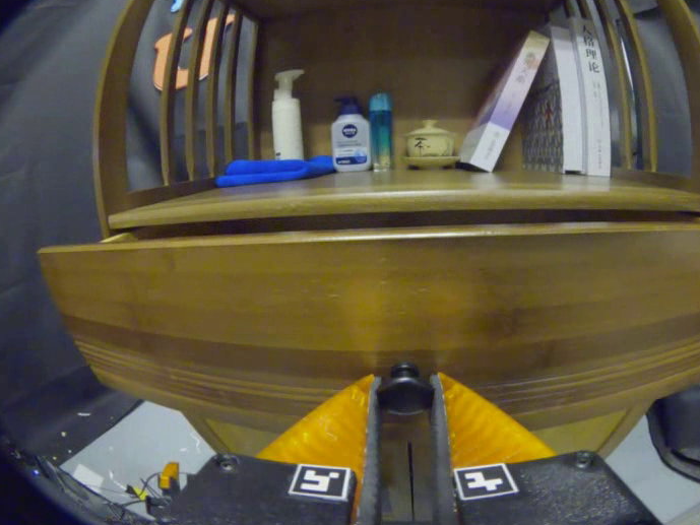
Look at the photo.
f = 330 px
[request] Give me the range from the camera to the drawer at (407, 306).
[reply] Close to 5.5 in.
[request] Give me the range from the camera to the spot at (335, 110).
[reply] Close to 19.0 in.
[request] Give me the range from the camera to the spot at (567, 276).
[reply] Close to 4.8 in.
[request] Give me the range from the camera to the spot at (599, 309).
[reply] Close to 4.9 in.
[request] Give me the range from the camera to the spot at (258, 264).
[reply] Close to 5.7 in.
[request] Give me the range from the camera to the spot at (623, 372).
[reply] Close to 5.4 in.
